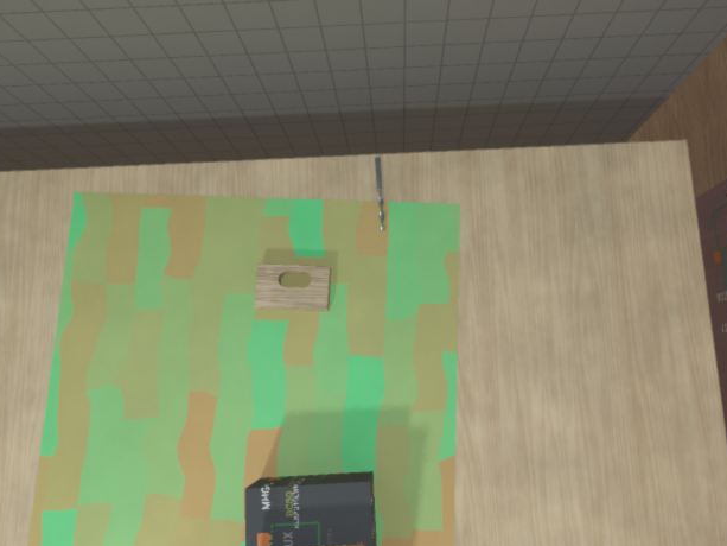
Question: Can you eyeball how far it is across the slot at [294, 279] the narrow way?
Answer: Approximately 0.6 inches.

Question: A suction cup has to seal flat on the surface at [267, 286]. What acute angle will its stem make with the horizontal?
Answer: Approximately 90°.

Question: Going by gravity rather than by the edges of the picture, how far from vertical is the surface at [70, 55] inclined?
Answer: Approximately 0°.

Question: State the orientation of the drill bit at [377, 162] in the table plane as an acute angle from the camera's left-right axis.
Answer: Approximately 86°.

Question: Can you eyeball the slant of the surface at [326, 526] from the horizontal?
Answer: Approximately 0°.

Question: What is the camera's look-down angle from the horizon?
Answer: Approximately 79°.

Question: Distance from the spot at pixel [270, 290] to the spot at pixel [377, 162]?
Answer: Approximately 6.5 inches.

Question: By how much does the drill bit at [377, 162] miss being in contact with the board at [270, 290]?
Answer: Approximately 2.4 inches.

